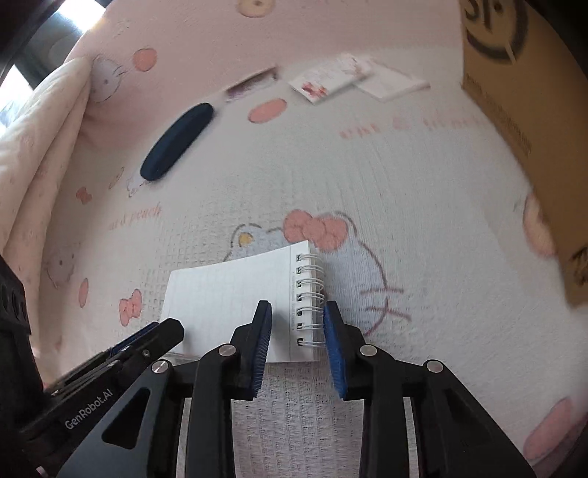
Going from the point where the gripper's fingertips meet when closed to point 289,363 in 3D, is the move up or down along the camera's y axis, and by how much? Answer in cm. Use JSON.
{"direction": "down", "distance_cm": 3.6}

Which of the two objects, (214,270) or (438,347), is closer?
(438,347)

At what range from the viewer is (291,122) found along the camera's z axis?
233 millimetres

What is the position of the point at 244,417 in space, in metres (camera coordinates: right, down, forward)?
(-0.036, 0.117, 0.122)

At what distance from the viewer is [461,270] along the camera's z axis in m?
0.118

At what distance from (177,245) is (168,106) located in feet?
1.351

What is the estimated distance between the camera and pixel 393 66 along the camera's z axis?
0.756ft

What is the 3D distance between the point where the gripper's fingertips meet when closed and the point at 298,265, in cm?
2.7

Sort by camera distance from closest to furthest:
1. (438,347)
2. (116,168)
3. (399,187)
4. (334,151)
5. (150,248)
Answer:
(438,347)
(399,187)
(334,151)
(150,248)
(116,168)

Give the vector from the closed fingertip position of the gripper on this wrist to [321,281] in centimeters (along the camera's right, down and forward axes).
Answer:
(1.4, -1.8, 0.1)

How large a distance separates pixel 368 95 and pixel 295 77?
0.471 ft

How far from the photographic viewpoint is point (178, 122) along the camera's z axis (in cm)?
28.9

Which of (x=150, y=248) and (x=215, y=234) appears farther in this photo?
(x=150, y=248)

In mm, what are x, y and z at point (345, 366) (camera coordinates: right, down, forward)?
(17, 41, 70)

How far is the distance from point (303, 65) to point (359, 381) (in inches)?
16.96

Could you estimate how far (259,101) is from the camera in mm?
283

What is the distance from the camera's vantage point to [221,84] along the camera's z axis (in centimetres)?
35.5

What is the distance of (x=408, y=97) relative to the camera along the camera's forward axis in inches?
7.74

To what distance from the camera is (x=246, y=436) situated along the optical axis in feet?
0.377

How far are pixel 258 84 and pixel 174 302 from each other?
1.173 ft

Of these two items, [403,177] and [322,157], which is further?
[322,157]

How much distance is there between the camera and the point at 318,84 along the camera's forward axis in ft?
0.763

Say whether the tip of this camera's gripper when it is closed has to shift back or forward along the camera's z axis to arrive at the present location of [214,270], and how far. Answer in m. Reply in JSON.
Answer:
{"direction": "forward", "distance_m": 0.032}

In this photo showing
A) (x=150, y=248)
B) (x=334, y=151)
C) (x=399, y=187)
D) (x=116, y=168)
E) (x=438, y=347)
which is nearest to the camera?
(x=438, y=347)

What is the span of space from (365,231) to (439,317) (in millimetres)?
77

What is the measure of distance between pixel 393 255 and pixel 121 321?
0.288 m

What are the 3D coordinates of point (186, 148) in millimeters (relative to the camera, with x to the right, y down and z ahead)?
(-167, -152, 291)
